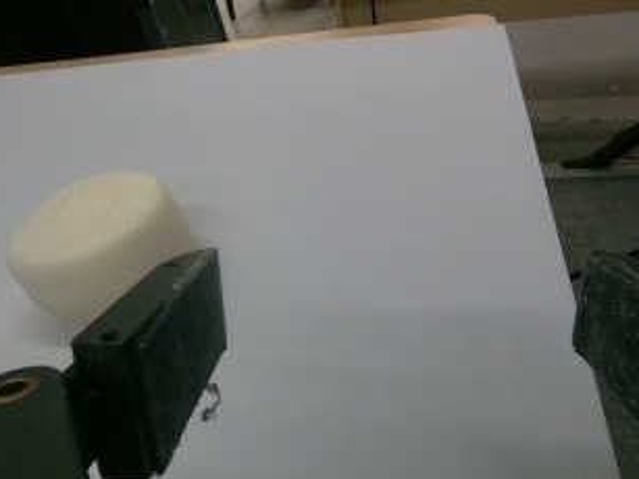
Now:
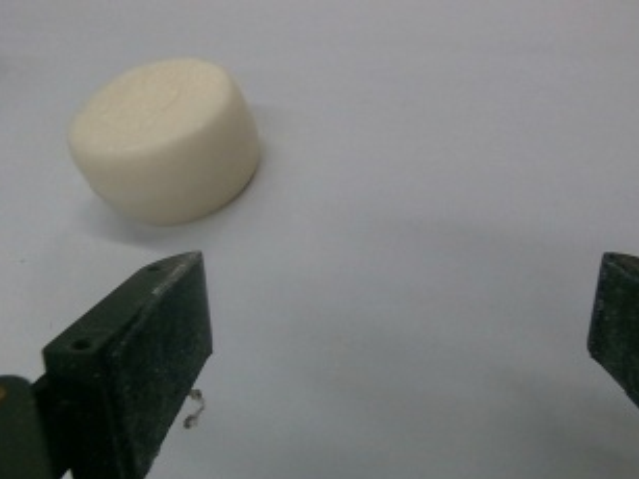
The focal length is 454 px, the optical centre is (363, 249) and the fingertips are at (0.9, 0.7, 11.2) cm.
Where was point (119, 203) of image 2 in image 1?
[56, 307]
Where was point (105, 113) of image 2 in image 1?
[42, 226]
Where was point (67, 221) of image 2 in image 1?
[3, 334]
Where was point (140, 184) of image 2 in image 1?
[76, 286]
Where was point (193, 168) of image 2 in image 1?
[127, 267]
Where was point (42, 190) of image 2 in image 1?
out of view
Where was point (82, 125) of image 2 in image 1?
[20, 240]
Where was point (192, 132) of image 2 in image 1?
[125, 233]
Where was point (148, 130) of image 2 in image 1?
[83, 236]
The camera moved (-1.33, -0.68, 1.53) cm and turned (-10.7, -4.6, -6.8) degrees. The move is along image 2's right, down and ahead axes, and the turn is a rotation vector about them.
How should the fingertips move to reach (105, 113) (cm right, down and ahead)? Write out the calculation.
Match in image 1: (42, 226)
Lens distortion: small, but the shift is too small to rely on once the turn is undone
Estimated depth ≈ 16.0 cm
Right of the camera = (x − centre x) × depth ÷ focal length = (105 − 363) × 16.0 ÷ 454 = -9.1 cm
Down from the camera = (y − centre y) × depth ÷ focal length = (113 − 249) × 16.0 ÷ 454 = -4.8 cm
Offset = (right, down, depth) − fingertips = (-9.1, -4.8, 16.0) − (0.9, 0.7, 11.2) = (-10.0, -5.5, 4.8) cm
Is that point where the fingertips would close? no
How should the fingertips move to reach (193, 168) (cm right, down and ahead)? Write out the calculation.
Match in image 1: (127, 267)
Lens distortion: small
With the camera's turn undone = (127, 267) rotated by (10.7, 4.6, 6.8) degrees = (173, 157)
Disparity in x = 173 − 193 = -20 px
Pixels from centre = 173 − 363 = -190 px
Depth = (focal length × move right − pixels from centre × move ahead) ÷ disparity = (454 × (-1.33) − (-190) × 1.53) ÷ (-20) = (-603.82 − (-290.7)) ÷ (-20) = -313.12 ÷ (-20) = 15.7 cm
Right of the camera = (x − centre x) × depth ÷ focal length = (193 − 363) × 15.7 ÷ 454 = -5.9 cm
Down from the camera = (y − centre y) × depth ÷ focal length = (168 − 249) × 15.7 ÷ 454 = -2.8 cm
Offset = (right, down, depth) − fingertips = (-5.9, -2.8, 15.7) − (0.9, 0.7, 11.2) = (-6.8, -3.5, 4.5) cm
Is that point where the fingertips would close? no
